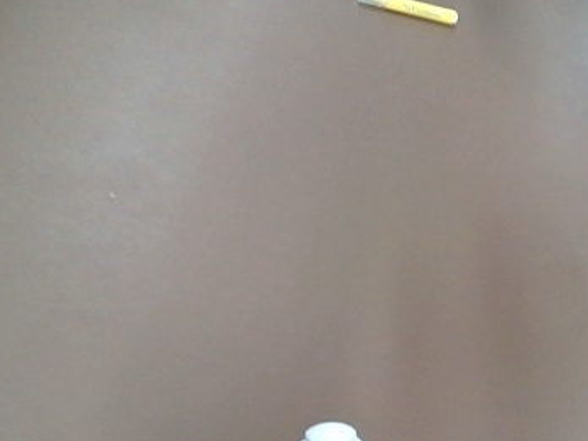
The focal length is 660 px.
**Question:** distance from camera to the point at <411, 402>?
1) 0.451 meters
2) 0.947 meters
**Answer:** 1

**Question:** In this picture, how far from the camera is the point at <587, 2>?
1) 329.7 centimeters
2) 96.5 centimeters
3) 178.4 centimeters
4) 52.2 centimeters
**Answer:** 2

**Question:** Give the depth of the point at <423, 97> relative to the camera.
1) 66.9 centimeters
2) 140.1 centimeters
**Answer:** 1

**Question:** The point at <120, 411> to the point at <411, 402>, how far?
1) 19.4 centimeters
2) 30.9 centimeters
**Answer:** 1

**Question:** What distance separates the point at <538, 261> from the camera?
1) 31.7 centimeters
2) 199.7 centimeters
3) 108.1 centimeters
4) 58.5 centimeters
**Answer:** 4

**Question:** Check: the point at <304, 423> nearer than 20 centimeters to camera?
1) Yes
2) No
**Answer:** 2

